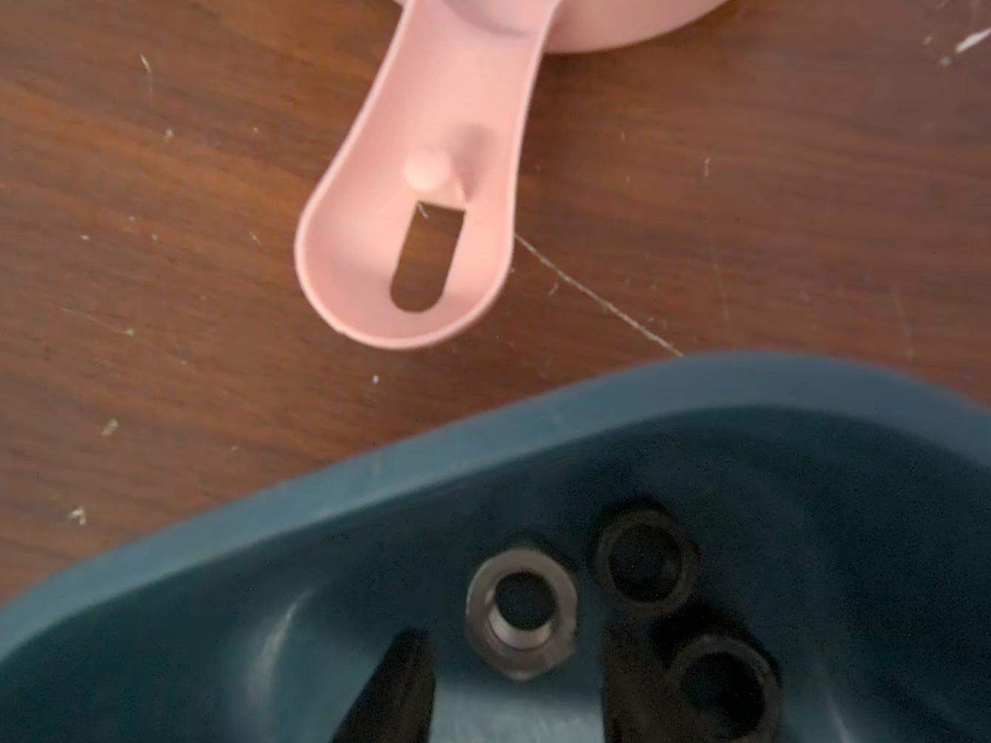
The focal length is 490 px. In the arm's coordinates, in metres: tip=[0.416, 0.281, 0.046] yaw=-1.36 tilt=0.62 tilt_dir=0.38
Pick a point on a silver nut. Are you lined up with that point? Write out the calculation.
Silver nut: pixel (521, 616)
Spot straight below the gripper: (529, 635)
Offset right in the picture ≈ -0.001 m
Offset up in the picture ≈ 0.003 m
Picture right, in the arm's axes = (cos(yaw), sin(yaw)) = (cos(-1.36), sin(-1.36)) = (0.209, -0.978)
Picture up, in the arm's axes = (-sin(yaw), cos(yaw)) = (0.978, 0.209)
Move = offset right · picture right + offset up · picture up = -0.001 · (0.209, -0.978) + 0.003 · (0.978, 0.209) = (0.003, 0.002) m
Target = tip + move = (0.416, 0.281) + (0.003, 0.002) = (0.419, 0.283) m
Distance to move = √(0.003² + 0.002²) = 0.004 m
Lined up (within 0.02 m)? 0.004 < 0.02, so yes
